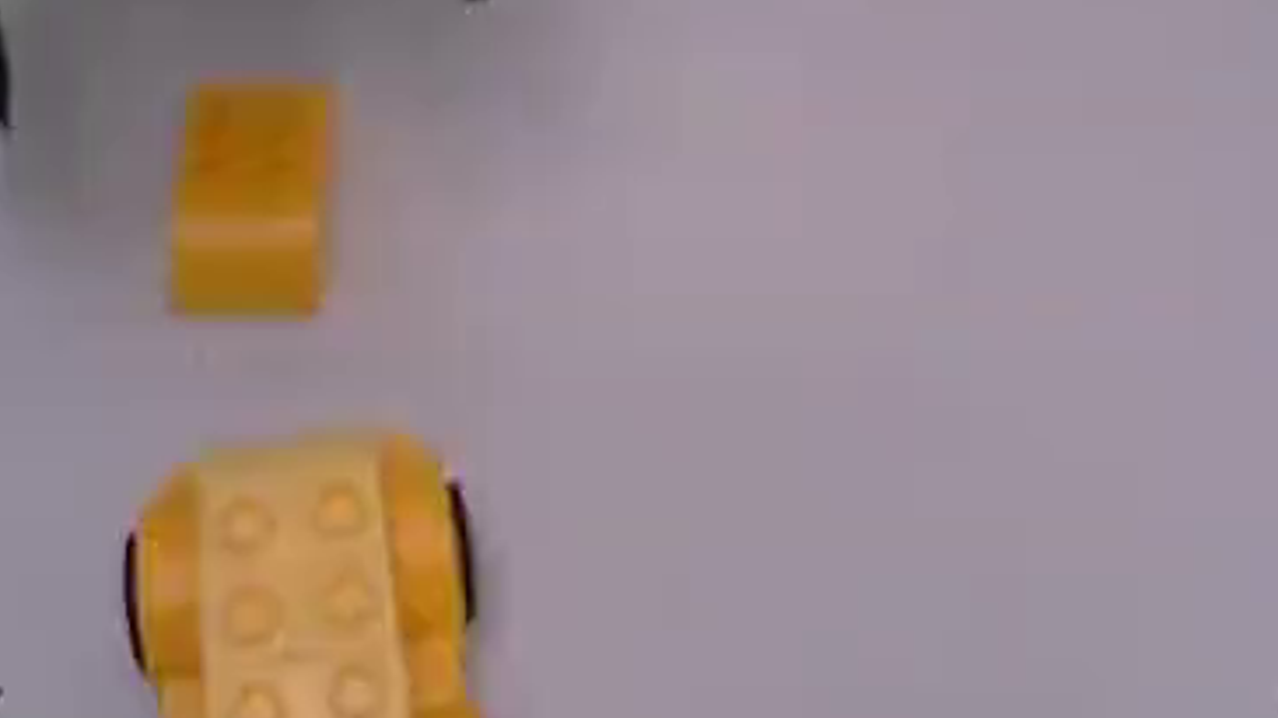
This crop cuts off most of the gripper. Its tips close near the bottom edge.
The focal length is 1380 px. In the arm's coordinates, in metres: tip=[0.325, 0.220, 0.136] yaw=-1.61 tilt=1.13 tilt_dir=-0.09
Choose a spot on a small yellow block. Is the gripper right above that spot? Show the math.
Small yellow block: at (250, 225)
Going straight down, the gripper lands: below the picture
Error right in the picture ≈ -0.070 m
Error up in the picture ≈ 0.147 m
Picture right, in the arm's axes = (cos(yaw), sin(yaw)) = (cos(-1.61), sin(-1.61)) = (-0.039, -0.999)
Picture up, in the arm's axes = (-sin(yaw), cos(yaw)) = (0.999, -0.039)
Move = error right × picture right + error up × picture up = -0.070 × (-0.039, -0.999) + 0.147 × (0.999, -0.039) = (0.150, 0.064) m
Goal = tip + move = (0.325, 0.220) + (0.150, 0.064) = (0.475, 0.284) m
Length of the move = √(0.150² + 0.064²) = 0.163 m
Lined up (within 0.02 m)? 0.163 ≥ 0.02, so no
